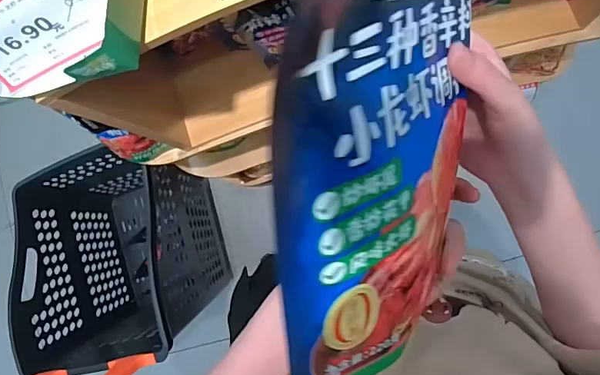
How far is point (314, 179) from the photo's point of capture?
14.7cm

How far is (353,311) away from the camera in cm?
18.2

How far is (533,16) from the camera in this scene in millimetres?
687

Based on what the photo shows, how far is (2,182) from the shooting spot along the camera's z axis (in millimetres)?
1689

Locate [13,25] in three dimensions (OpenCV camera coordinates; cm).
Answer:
(-22.7, -14.0, 31.6)

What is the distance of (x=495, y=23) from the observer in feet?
2.24

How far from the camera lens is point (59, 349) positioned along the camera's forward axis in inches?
38.88

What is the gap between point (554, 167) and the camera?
261 millimetres

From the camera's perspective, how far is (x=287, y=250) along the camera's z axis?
0.493ft

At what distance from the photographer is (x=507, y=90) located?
0.719 feet
